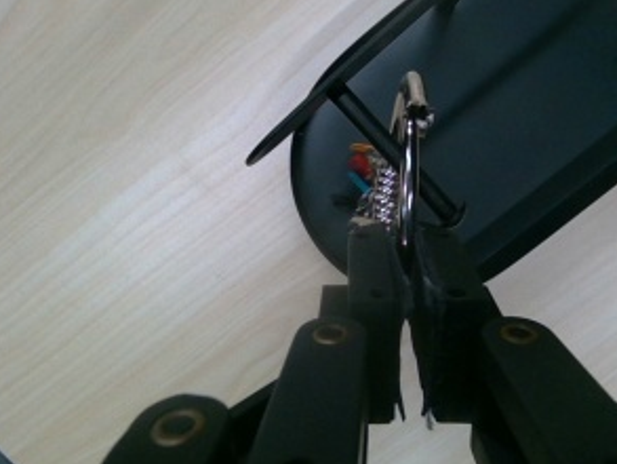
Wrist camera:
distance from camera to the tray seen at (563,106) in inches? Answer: It's 10.4 in away.
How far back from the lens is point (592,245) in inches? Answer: 10.9 in.
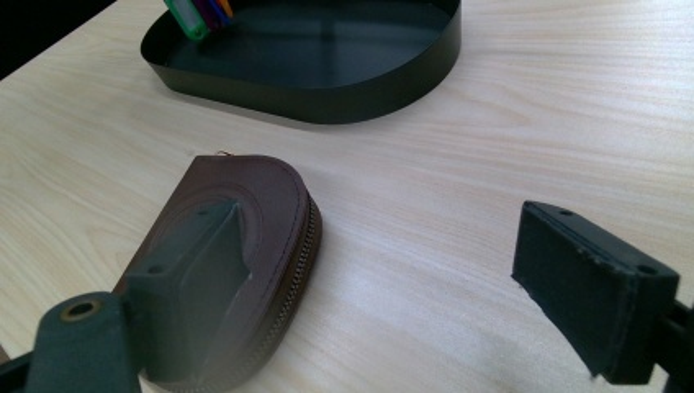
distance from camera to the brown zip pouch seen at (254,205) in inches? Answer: It's 6.5 in away.
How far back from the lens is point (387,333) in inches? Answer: 5.8 in.
